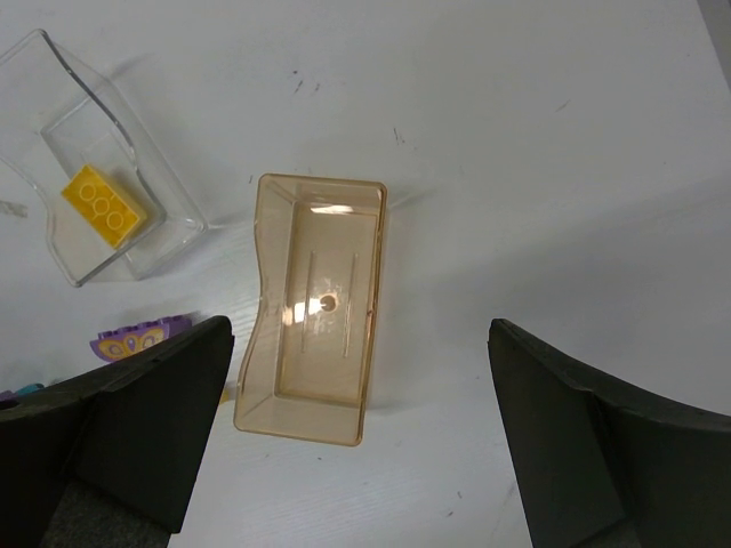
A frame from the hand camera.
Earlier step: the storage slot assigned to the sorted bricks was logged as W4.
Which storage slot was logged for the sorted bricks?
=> The sorted bricks were assigned to storage slot W4.
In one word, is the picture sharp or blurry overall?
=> Sharp
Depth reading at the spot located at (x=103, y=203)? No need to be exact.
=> 328mm
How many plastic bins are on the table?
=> Two bins
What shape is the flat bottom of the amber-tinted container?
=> A long rectangle
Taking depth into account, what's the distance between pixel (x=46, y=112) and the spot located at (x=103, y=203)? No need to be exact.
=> 111mm
